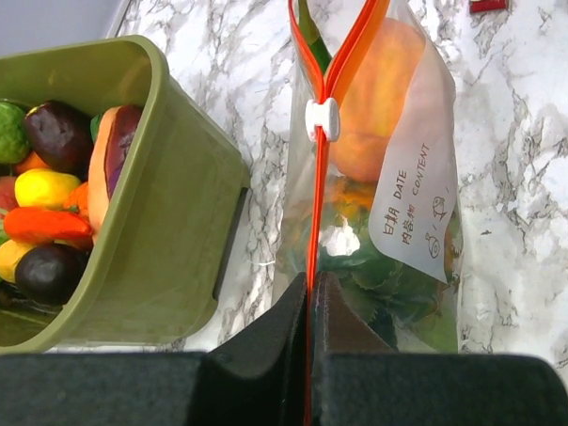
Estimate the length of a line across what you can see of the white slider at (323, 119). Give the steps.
Physical size ≈ 1.2 cm
Endpoints: (305, 121), (339, 119)
Size in the image = sqrt((339 - 305)^2 + (121 - 119)^2) = 34 px
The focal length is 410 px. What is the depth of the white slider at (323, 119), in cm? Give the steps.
Depth = focal length * physical size / size in the image = 410 * 1.2 / 34 = 14.5 cm
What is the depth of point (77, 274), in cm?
40.7
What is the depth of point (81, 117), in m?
0.488
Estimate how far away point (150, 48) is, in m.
0.332
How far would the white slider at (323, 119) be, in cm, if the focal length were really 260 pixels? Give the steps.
Depth = focal length * physical size / size in the image = 260 * 1.2 / 34 = 9.2 cm
